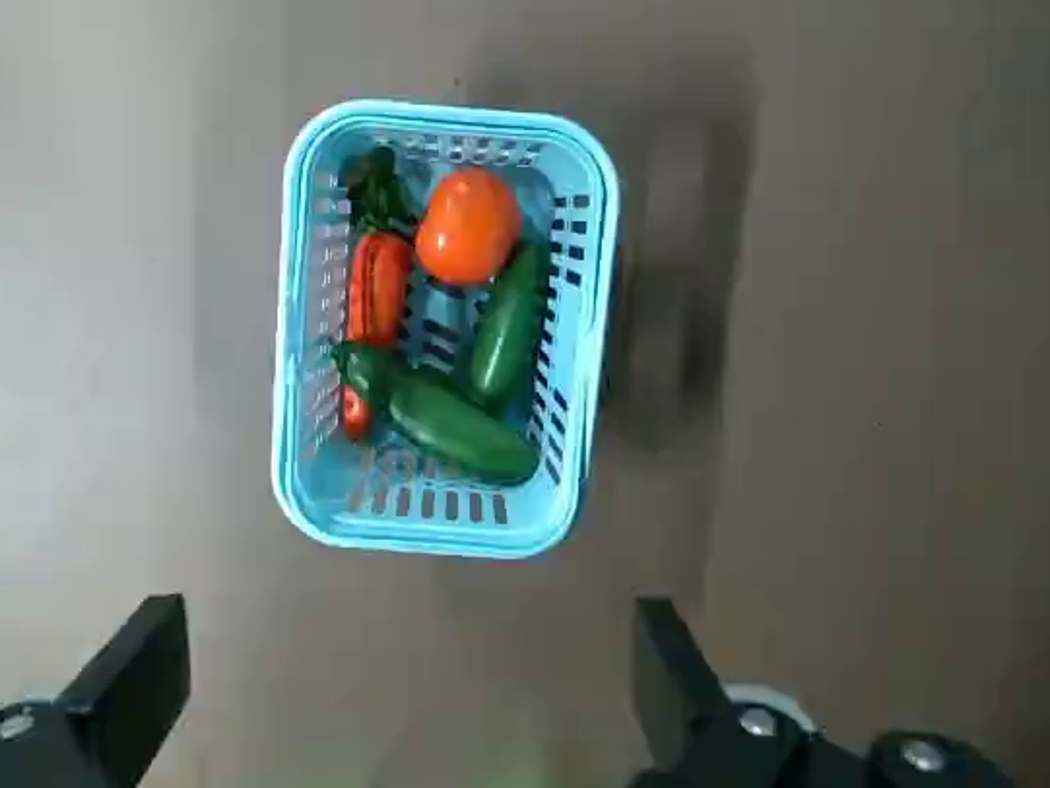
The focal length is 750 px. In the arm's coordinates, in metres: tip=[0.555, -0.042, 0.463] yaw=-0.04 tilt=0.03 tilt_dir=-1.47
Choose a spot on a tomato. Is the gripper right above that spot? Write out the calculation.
Tomato: at (470, 224)
Spot straight below the gripper: (445, 326)
Error right in the picture ≈ 0.020 m
Error up in the picture ≈ 0.081 m
Picture right, in the arm's axes = (cos(yaw), sin(yaw)) = (cos(-0.04), sin(-0.04)) = (0.999, -0.040)
Picture up, in the arm's axes = (-sin(yaw), cos(yaw)) = (0.040, 0.999)
Move = error right × picture right + error up × picture up = 0.020 × (0.999, -0.040) + 0.081 × (0.040, 0.999) = (0.023, 0.080) m
Target = tip + move = (0.555, -0.042) + (0.023, 0.080) = (0.578, 0.038) m
Distance to move = √(0.023² + 0.080²) = 0.083 m
Lined up (within 0.02 m)? 0.083 ≥ 0.02, so no
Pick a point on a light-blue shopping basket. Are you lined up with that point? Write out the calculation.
Light-blue shopping basket: at (449, 115)
Spot straight below the gripper: (445, 326)
Error right in the picture ≈ 0.006 m
Error up in the picture ≈ 0.142 m
Picture right, in the arm's axes = (cos(yaw), sin(yaw)) = (cos(-0.04), sin(-0.04)) = (0.999, -0.040)
Picture up, in the arm's axes = (-sin(yaw), cos(yaw)) = (0.040, 0.999)
Move = error right × picture right + error up × picture up = 0.006 × (0.999, -0.040) + 0.142 × (0.040, 0.999) = (0.012, 0.142) m
Target = tip + move = (0.555, -0.042) + (0.012, 0.142) = (0.567, 0.100) m
Distance to move = √(0.012² + 0.142²) = 0.143 m
Lined up (within 0.02 m)? 0.143 ≥ 0.02, so no
